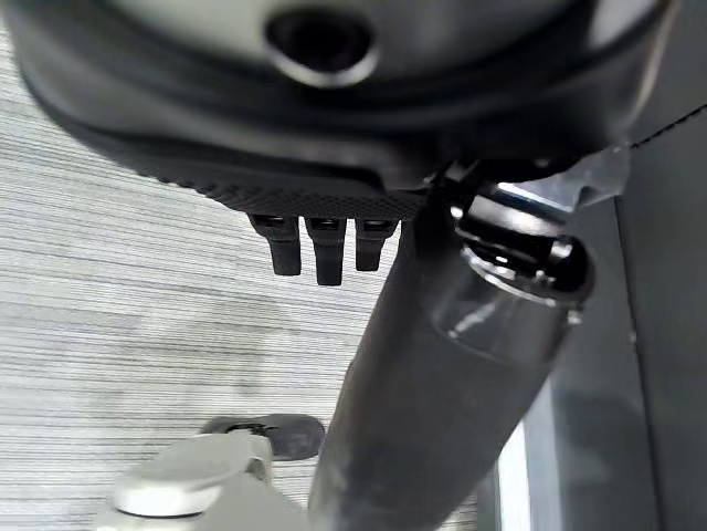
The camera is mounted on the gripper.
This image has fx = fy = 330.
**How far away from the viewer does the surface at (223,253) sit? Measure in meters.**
0.539

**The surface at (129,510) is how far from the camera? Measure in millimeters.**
213

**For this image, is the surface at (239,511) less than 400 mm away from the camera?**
Yes.

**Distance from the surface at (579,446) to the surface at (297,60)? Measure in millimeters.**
766

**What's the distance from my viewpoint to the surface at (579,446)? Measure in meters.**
0.611

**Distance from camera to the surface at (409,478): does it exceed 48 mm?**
Yes.

